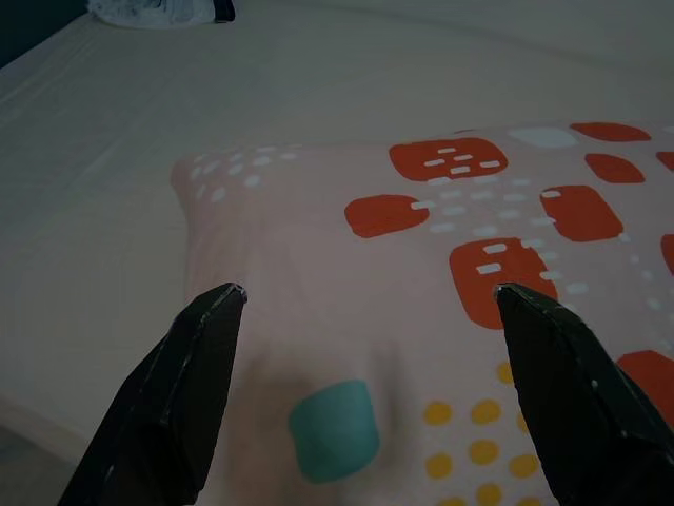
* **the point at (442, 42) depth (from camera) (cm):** 80.9
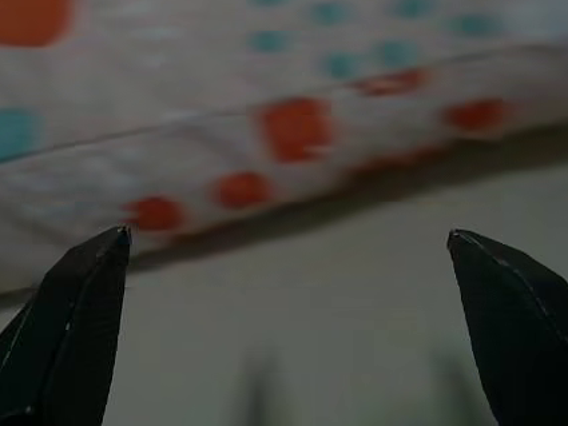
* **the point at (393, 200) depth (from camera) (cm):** 28.8
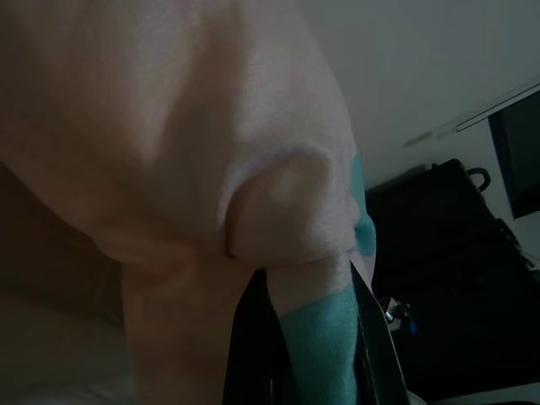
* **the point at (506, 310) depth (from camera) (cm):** 86.9
